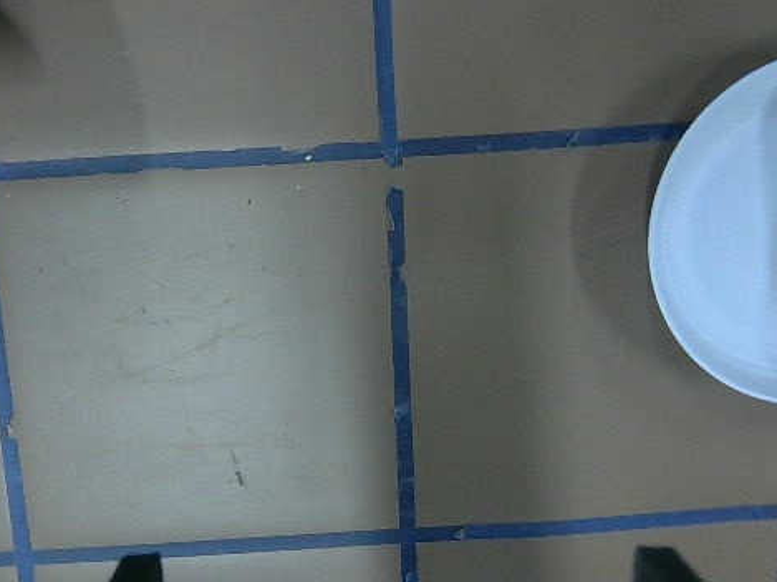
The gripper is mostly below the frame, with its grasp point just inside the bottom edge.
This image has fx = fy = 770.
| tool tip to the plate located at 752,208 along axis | 301 mm |
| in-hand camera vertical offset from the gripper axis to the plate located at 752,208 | 74 mm up |
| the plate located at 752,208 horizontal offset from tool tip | 231 mm to the right |
